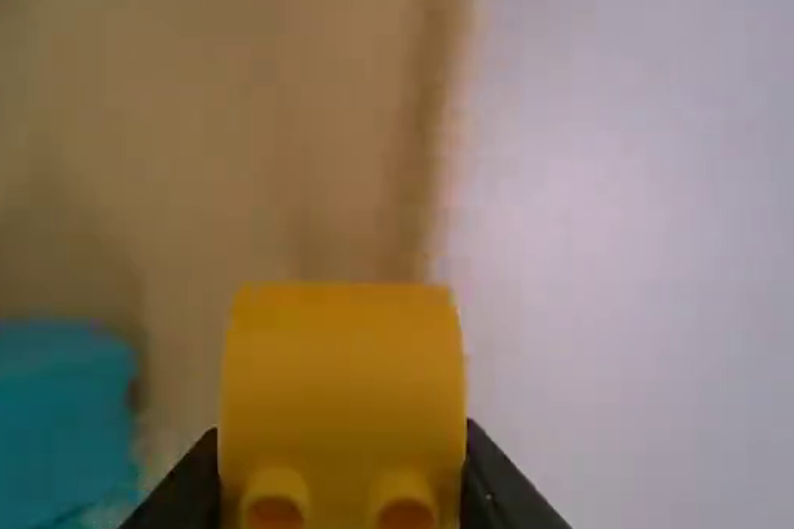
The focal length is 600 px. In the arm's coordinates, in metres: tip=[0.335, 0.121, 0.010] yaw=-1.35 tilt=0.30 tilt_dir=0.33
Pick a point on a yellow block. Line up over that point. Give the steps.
Yellow block: at (341, 401)
Where the gripper would land: (341, 455)
Offset right in the image ≈ 0.001 m
Offset up in the image ≈ 0.017 m
Image right, in the arm's axes = (cos(yaw), sin(yaw)) = (cos(-1.35), sin(-1.35)) = (0.219, -0.976)
Image up, in the arm's axes = (-sin(yaw), cos(yaw)) = (0.976, 0.219)
Move = offset right × image right + offset up × image up = 0.001 × (0.219, -0.976) + 0.017 × (0.976, 0.219) = (0.017, 0.003) m
Target = tip + move = (0.335, 0.121) + (0.017, 0.003) = (0.352, 0.124) m
Length of the move = √(0.017² + 0.003²) = 0.017 m
Lined up to begin with (within 0.02 m)? 0.017 < 0.02, so yes
